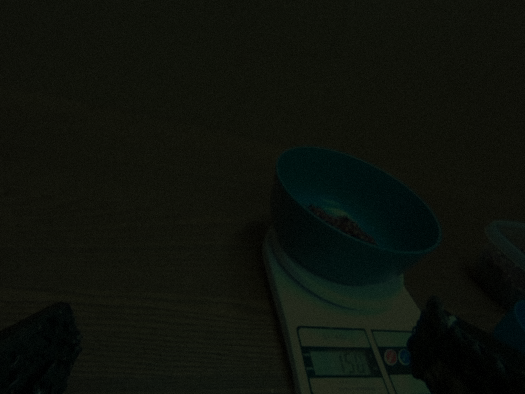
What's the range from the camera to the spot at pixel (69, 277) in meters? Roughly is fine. 0.28 meters
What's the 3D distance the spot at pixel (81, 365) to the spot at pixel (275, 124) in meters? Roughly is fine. 0.51 meters
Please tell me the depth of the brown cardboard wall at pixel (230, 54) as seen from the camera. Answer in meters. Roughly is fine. 0.57 meters
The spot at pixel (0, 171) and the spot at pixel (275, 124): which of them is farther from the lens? the spot at pixel (275, 124)
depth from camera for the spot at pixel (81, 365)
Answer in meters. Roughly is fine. 0.23 meters
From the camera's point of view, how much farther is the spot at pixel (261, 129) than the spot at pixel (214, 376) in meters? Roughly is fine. 0.40 meters
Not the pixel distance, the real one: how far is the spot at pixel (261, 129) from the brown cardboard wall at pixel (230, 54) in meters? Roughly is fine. 0.14 meters
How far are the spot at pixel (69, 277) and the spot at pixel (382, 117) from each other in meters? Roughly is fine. 0.61 meters
